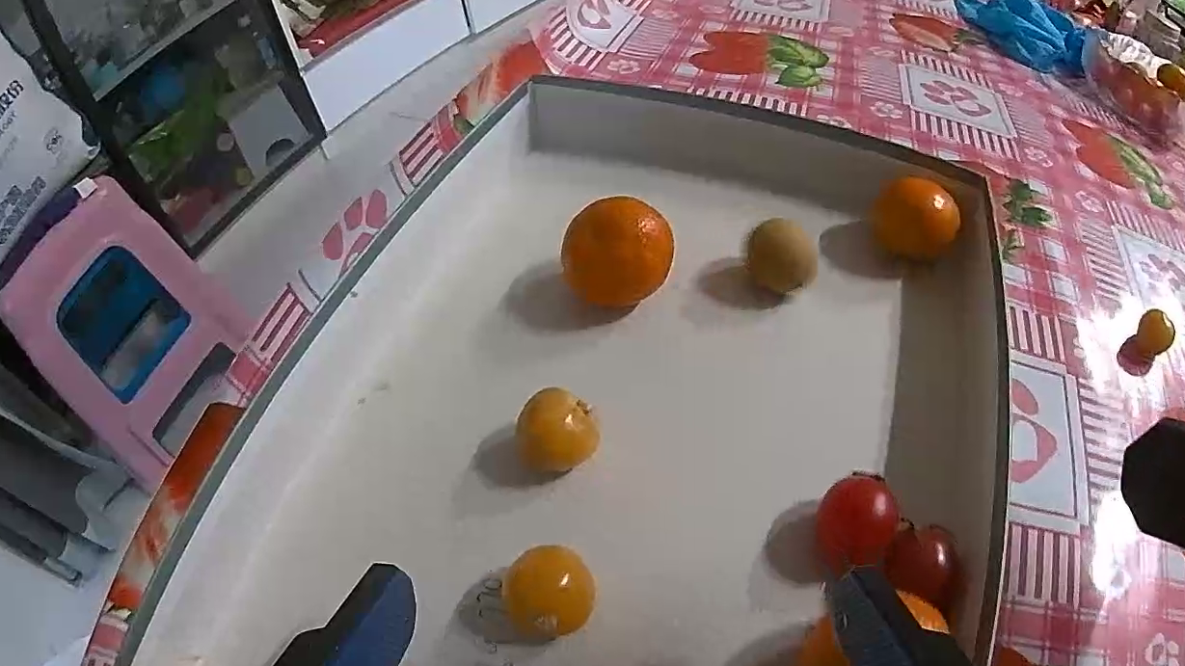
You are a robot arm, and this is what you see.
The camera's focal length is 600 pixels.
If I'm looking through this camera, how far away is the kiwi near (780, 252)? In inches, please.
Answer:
7.8in
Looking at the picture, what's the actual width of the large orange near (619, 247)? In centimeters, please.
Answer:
3.7cm
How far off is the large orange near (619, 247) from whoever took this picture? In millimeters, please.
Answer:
186mm
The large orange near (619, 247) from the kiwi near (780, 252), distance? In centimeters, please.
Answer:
5.7cm
